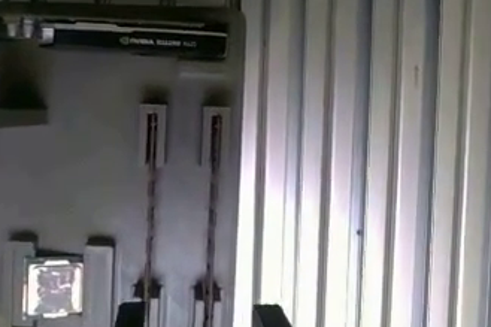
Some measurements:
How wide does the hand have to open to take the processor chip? 0.035 m
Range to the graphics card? 0.278 m
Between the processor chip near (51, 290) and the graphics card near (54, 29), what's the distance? 0.160 m
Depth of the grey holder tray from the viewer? 0.354 m
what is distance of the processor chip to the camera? 0.350 m
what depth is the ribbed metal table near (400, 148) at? 0.353 m
